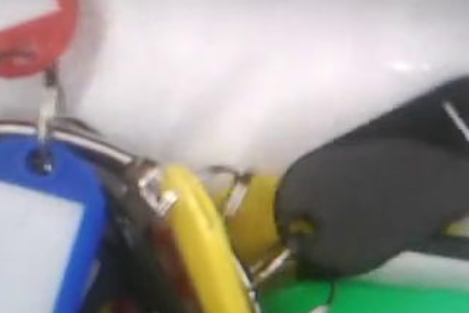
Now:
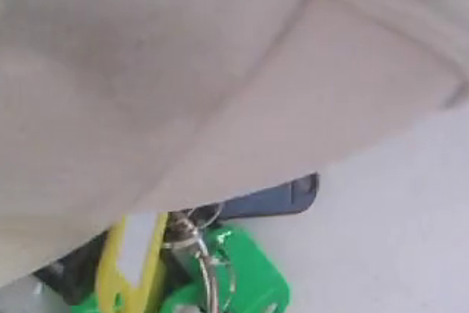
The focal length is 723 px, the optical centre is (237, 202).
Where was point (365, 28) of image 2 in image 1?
out of view
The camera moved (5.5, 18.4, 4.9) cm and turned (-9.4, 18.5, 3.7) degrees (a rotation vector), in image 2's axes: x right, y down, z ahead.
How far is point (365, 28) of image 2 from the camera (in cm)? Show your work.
Match in image 1: out of view, so can't triangulate
Depth ≈ 10.8 cm
